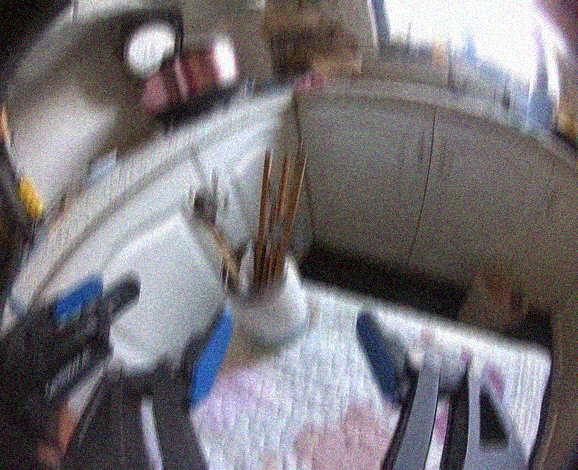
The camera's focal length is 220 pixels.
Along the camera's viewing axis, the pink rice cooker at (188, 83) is 37.6cm out.
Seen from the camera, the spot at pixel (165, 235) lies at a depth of 40.0cm.
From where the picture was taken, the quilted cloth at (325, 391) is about 24.8cm away.
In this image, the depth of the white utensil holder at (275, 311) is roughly 25.0cm.
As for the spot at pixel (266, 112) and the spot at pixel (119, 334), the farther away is the spot at pixel (266, 112).
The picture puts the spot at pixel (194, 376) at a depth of 6.9cm.
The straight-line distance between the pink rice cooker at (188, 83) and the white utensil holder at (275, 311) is 54.7cm.
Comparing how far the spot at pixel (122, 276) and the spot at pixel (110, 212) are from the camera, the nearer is the spot at pixel (110, 212).
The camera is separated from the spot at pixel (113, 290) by 11.3cm.
